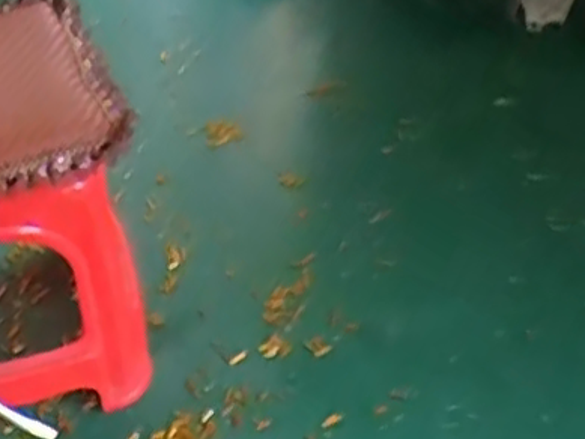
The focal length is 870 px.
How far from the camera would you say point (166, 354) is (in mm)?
1354

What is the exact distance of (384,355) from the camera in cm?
143.0

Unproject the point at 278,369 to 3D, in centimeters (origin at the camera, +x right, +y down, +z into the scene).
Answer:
(-2.1, 23.5, 135.9)

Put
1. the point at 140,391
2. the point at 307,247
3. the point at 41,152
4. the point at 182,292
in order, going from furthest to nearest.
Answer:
the point at 307,247, the point at 182,292, the point at 140,391, the point at 41,152

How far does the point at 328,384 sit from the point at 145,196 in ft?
1.533

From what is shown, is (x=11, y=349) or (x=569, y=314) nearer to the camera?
(x=11, y=349)

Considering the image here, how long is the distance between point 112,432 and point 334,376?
1.157 ft

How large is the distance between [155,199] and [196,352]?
325 millimetres

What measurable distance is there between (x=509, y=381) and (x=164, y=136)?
78.5 cm

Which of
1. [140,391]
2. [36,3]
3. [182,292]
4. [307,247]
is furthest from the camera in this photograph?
[307,247]

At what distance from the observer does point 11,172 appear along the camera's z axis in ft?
3.029

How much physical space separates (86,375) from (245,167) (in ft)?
1.924

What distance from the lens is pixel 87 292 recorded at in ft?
3.630

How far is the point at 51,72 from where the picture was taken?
1028mm

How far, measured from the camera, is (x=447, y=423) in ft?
4.423

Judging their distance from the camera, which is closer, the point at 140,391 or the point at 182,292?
the point at 140,391

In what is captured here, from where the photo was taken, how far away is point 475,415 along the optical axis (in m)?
1.325

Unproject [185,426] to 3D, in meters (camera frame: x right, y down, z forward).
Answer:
(-0.157, 0.304, 1.264)

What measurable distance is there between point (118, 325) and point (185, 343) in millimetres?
208

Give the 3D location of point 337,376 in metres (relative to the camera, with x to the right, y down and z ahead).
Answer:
(0.070, 0.246, 1.361)

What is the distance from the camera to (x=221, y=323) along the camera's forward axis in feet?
4.585

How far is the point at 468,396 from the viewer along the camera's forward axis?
4.569ft

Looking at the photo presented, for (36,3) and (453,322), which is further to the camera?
(453,322)
